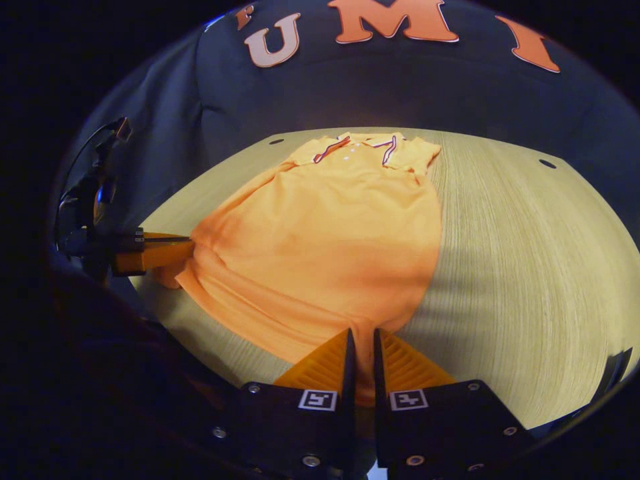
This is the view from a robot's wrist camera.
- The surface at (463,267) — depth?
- 0.156 meters
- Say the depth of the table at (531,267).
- 0.128 meters
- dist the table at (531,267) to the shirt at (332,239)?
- 0.208 meters
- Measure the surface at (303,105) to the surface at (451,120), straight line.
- 0.497 meters
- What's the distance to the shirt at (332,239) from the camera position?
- 0.213 meters
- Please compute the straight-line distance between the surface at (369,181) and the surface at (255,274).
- 0.198 meters
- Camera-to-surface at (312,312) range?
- 0.155 meters
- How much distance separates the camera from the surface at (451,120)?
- 0.441 meters
